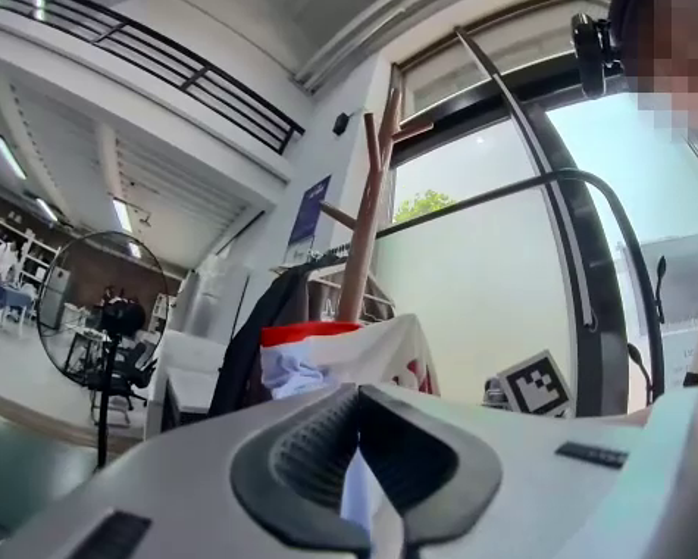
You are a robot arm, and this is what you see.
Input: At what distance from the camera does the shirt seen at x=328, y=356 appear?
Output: 0.223m
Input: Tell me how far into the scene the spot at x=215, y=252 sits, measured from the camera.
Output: 3.590m
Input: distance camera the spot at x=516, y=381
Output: 0.178m
